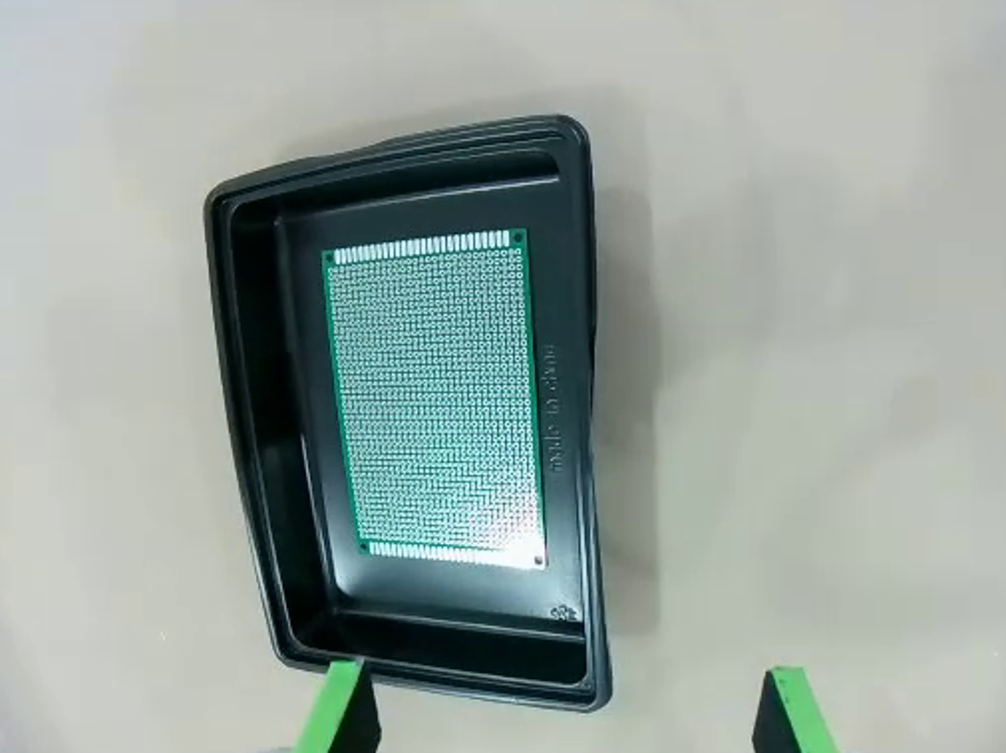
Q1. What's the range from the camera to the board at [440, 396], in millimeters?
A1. 249 millimeters

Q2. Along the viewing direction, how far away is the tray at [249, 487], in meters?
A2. 0.249 meters

